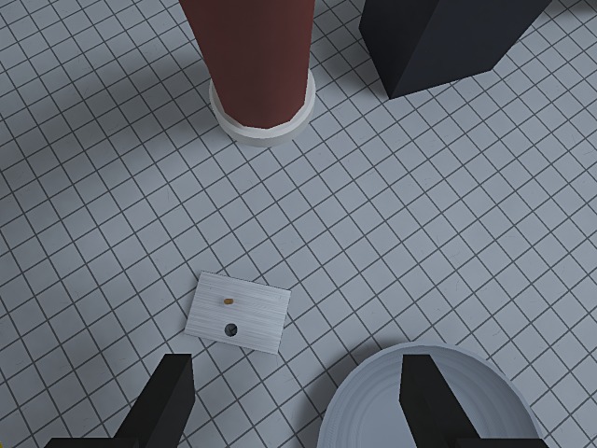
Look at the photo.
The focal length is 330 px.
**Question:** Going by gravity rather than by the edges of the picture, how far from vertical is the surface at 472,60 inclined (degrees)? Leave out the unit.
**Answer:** 0

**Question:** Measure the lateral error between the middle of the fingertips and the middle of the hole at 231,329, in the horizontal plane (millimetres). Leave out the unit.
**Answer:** 45

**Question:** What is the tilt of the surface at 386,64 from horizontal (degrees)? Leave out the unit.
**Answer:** 90

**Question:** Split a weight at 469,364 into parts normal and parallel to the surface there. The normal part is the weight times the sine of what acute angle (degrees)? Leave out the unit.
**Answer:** 34

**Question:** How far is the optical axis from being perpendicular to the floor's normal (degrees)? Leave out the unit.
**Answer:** 77

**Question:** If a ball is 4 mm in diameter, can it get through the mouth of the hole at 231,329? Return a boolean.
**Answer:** True

